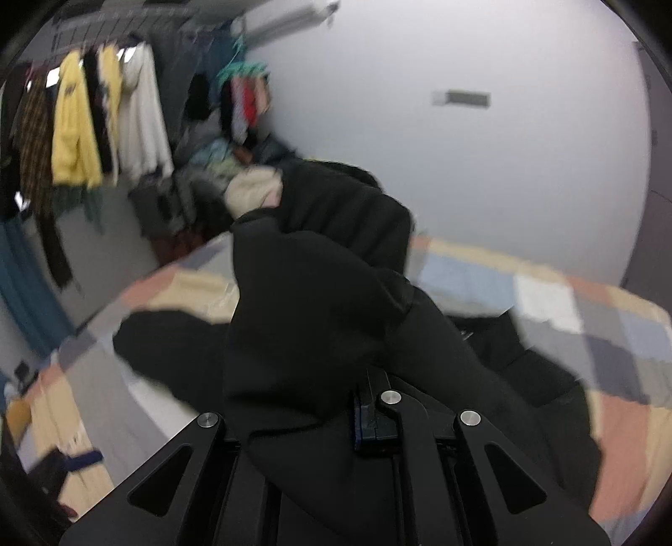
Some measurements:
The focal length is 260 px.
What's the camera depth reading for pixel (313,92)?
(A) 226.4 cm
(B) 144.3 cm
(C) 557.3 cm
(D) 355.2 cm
(B) 144.3 cm
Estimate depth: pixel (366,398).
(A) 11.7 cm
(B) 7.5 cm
(B) 7.5 cm
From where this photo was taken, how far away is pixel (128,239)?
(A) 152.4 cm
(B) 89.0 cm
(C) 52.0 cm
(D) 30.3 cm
(A) 152.4 cm
